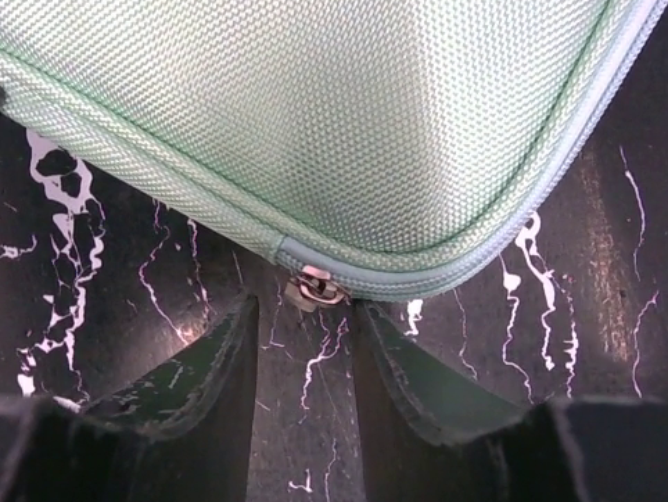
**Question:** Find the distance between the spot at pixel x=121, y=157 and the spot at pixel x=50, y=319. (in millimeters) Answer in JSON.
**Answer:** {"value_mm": 138}

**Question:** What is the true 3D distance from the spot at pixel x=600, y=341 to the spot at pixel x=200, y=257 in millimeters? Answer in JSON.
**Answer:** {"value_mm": 169}

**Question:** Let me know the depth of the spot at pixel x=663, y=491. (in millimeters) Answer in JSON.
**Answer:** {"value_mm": 32}

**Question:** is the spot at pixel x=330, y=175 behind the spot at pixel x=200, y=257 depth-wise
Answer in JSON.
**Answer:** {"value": false}

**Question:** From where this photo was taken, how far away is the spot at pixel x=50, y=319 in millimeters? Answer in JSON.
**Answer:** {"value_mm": 230}

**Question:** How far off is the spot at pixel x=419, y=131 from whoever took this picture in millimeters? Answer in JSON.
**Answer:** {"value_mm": 122}

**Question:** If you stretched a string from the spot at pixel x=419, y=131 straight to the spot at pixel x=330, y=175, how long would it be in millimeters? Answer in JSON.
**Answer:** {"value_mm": 22}

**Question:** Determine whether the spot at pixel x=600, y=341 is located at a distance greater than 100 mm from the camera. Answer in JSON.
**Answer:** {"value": true}

